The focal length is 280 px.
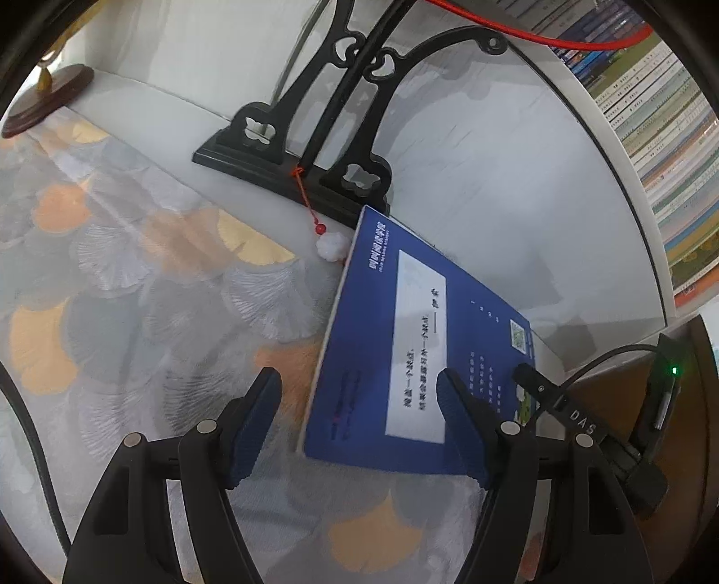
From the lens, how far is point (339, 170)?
177 millimetres

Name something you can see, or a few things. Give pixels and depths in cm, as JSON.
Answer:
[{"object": "flat blue paperback book", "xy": [418, 342], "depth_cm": 16.5}, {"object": "leaf-patterned cloth", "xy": [135, 279], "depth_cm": 10.3}, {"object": "black carved stand", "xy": [288, 166], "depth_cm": 17.4}]

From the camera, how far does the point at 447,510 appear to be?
0.411 feet

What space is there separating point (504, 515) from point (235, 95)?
0.294 meters

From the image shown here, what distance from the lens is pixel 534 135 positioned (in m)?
0.132

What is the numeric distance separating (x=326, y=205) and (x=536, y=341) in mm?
266

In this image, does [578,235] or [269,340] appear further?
[578,235]

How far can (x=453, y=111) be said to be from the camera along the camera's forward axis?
0.141 meters

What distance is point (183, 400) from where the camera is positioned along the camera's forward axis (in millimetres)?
94

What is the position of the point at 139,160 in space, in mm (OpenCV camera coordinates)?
(-150, -96, 127)

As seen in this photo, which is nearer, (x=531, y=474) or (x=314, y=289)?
(x=531, y=474)

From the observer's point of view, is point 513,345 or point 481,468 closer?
point 481,468

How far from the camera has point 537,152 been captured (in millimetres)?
140

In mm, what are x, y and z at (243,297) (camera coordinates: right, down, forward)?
(-57, -1, 131)

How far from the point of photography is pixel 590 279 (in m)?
0.194

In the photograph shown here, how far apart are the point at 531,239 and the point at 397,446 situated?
0.615ft

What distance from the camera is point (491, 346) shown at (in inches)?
8.07

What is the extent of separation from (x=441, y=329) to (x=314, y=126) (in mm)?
164
